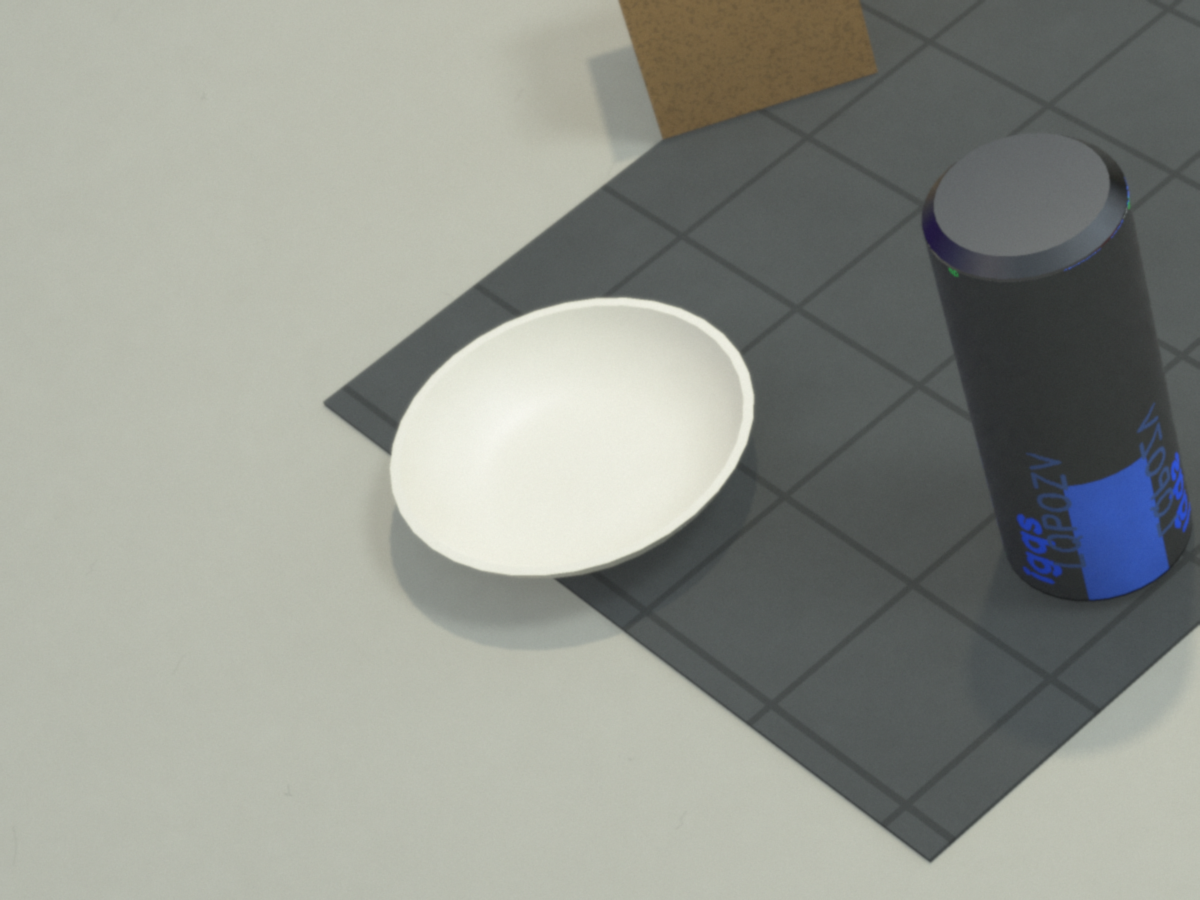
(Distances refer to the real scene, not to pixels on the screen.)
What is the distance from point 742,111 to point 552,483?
0.543 ft

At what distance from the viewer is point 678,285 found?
1.114m

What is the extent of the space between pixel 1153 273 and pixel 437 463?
22.1cm

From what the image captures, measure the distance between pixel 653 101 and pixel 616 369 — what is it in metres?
0.111

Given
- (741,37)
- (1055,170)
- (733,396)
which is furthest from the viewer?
(741,37)

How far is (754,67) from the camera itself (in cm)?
114.8

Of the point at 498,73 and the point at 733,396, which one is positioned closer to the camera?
the point at 733,396

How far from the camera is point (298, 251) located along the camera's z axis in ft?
3.851

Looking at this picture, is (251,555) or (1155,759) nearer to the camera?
(1155,759)

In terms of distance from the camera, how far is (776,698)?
0.990 metres

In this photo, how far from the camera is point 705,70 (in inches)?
45.11

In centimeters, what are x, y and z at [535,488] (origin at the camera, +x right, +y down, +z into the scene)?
(-1.9, 1.1, 106.4)

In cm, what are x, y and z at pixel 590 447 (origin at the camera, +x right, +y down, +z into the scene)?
(-0.3, -0.1, 107.0)

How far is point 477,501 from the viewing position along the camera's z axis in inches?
41.91

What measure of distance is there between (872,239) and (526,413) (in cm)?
12.2

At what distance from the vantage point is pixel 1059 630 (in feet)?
3.221

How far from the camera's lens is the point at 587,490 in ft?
3.471
